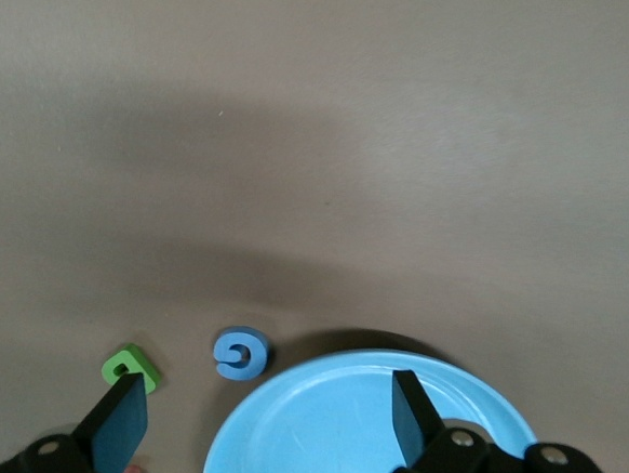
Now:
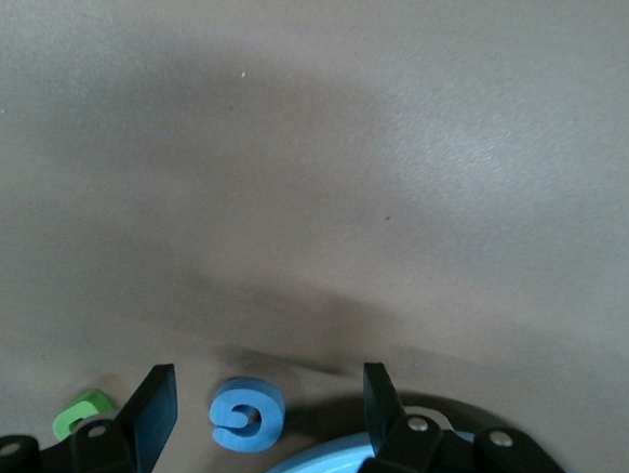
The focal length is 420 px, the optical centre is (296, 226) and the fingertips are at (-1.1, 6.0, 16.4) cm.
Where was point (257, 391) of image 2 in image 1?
[246, 333]
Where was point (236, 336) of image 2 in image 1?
[229, 294]
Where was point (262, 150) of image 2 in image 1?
[238, 163]
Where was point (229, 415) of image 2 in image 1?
[227, 352]
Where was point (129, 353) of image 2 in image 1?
[153, 314]
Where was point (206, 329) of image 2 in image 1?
[209, 292]
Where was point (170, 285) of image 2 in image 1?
[180, 261]
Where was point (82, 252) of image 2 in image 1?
[117, 243]
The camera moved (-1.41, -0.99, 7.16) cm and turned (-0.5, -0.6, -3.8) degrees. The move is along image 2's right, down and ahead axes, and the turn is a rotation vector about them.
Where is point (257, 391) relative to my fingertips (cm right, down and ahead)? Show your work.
Same point in image 1: (246, 333)
Lens distortion: small
With the camera's turn undone = (246, 333) rotated by (0.5, 0.6, 3.8) degrees = (244, 326)
Shift in y = 326 - 391 = -65 px
Pixels from centre = 326 - 226 = 100 px
Depth = (focal length × move down - pixels from centre × move ahead) / shift = (420 × (-0.99) - 100 × 7.16) / (-65) = (-415.8 - 716) / (-65) = -1131.8 / (-65) = 17.4 cm
Right of the camera = (x - centre x) × depth / focal length = (257 - 296) × 17.4 / 420 = -1.6 cm
Down from the camera = (y - centre y) × depth / focal length = (391 - 226) × 17.4 / 420 = 6.8 cm
From the fingertips = (right, down, depth) - fingertips = (-1.6, 6.8, 17.4) - (-1.1, 6.0, 16.4) = (-0.5, 0.8, 1.0) cm
If I closed now, would that point be between the fingertips? maybe
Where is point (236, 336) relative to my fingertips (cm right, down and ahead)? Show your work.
Same point in image 1: (229, 294)
Lens distortion: small
With the camera's turn undone = (229, 294) rotated by (0.5, 0.6, 3.8) degrees = (229, 286)
Shift in y = 286 - 336 = -50 px
Pixels from centre = 286 - 226 = 60 px
Depth = (focal length × move down - pixels from centre × move ahead) / shift = (420 × (-0.99) - 60 × 7.16) / (-50) = (-415.8 - 429.6) / (-50) = -845.4 / (-50) = 16.9 cm
Right of the camera = (x - centre x) × depth / focal length = (236 - 296) × 16.9 / 420 = -2.4 cm
Down from the camera = (y - centre y) × depth / focal length = (336 - 226) × 16.9 / 420 = 4.4 cm
From the fingertips = (right, down, depth) - fingertips = (-2.4, 4.4, 16.9) - (-1.1, 6.0, 16.4) = (-1.3, -1.6, 0.5) cm
If I closed now, would that point be between the fingertips? maybe
